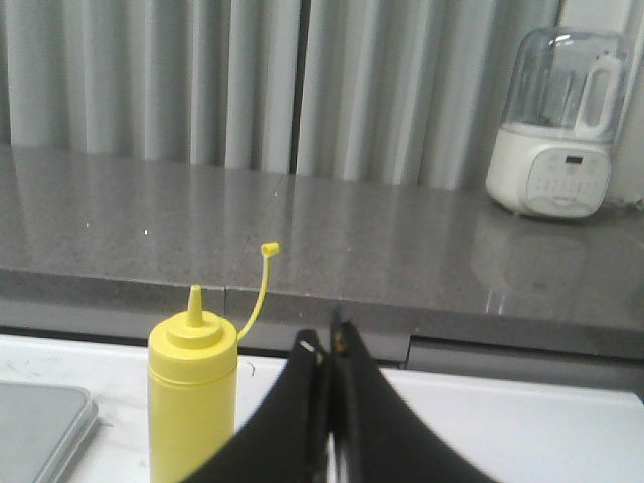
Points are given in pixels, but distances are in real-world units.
- How far is the point at (107, 388) to the point at (330, 35)?
- around 84.7 cm
- how far between the point at (122, 267) and the point at (512, 126)
- around 76.6 cm
- What is the depth value of the point at (308, 78)?
- around 110.8 cm
- Let me know the depth of the point at (604, 395).
- around 60.6 cm
- What's the camera's distance to the point at (512, 126)?
- around 98.0 cm
- Give the depth of the point at (83, 206) relative to the camera.
- around 79.9 cm
- Any idea how far the point at (604, 395) is from the point at (308, 78)?
- around 82.3 cm
- At what distance from the camera does the point at (122, 267) appear?
- around 60.2 cm
